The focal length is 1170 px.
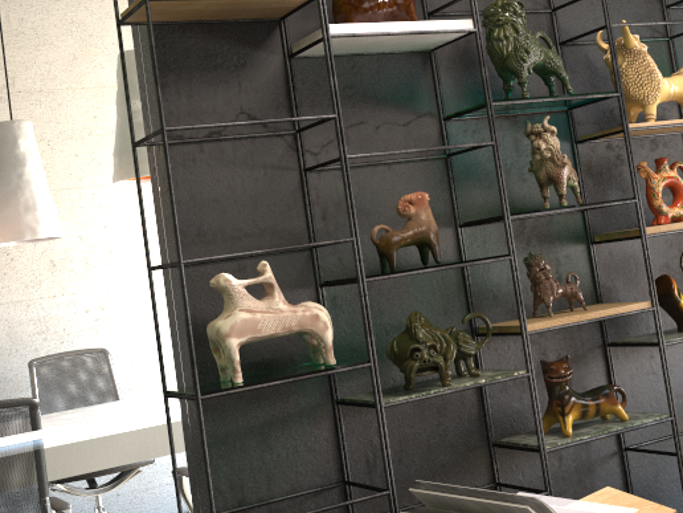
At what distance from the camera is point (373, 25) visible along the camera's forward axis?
3.24 m

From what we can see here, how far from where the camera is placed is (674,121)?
3705 millimetres

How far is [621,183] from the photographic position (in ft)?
12.9

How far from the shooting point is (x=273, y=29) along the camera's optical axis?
340 cm

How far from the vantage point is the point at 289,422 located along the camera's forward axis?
131 inches

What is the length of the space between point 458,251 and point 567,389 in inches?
20.7

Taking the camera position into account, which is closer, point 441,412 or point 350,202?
point 350,202

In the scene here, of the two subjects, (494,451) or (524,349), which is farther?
(494,451)

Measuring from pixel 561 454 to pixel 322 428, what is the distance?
2.76ft

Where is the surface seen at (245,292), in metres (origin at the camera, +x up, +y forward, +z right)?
(-0.09, 3.12, -0.25)

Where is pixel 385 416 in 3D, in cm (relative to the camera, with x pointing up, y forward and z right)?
(-46, 347, 13)

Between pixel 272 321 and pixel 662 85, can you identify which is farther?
pixel 662 85

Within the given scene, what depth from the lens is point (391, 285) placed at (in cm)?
351

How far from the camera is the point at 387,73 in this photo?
355cm

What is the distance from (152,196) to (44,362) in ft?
1.73

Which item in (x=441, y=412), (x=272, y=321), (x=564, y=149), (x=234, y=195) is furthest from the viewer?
(x=564, y=149)

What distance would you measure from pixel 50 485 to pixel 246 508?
1.71 ft

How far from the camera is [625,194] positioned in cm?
393

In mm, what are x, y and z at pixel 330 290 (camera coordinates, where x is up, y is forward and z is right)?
(-98, 3418, -31)

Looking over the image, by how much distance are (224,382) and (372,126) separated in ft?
2.96

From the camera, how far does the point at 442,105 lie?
11.9 feet

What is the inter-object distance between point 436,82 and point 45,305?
1350 mm

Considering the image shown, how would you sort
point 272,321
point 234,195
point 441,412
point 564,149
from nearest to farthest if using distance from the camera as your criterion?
point 272,321
point 234,195
point 441,412
point 564,149
